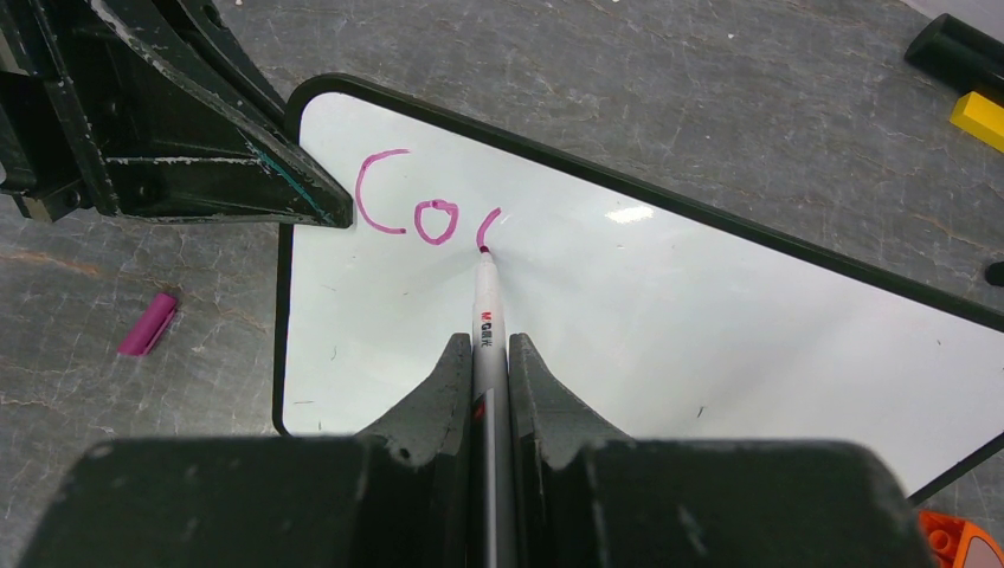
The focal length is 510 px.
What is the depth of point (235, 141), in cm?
17.5
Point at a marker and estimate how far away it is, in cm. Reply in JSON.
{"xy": [493, 509], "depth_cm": 8.1}
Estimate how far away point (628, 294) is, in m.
0.194
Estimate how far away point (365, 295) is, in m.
0.218
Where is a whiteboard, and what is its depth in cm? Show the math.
Pixel: (709, 337)
Opposite edges: (291, 260), (989, 327)
Apparent span = √((989 − 291)² + (327 − 260)²) = 701 px
Real span ≈ 25.9 cm
Distance = focal length × real span ÷ apparent span = 510 × 25.9 ÷ 701 = 18.8 cm
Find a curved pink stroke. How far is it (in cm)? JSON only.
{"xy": [378, 156], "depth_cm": 17.7}
